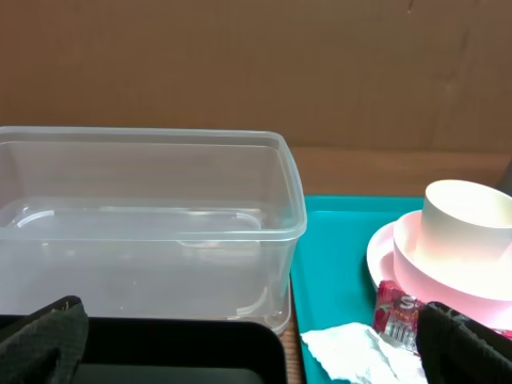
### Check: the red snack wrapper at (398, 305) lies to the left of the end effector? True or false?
False

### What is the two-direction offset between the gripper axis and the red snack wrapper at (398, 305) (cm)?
10.4 cm to the right, 10.8 cm down

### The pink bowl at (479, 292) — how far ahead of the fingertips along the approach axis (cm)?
14.2 cm

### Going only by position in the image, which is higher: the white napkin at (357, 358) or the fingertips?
The fingertips

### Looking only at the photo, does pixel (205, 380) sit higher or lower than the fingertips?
Lower

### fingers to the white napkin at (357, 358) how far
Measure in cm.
19.2 cm

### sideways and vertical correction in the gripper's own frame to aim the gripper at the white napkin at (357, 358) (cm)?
7.6 cm to the right, 14.5 cm down

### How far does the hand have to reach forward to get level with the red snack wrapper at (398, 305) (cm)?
11.6 cm

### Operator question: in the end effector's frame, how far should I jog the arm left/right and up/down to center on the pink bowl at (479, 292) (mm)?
182 mm to the right, 121 mm down

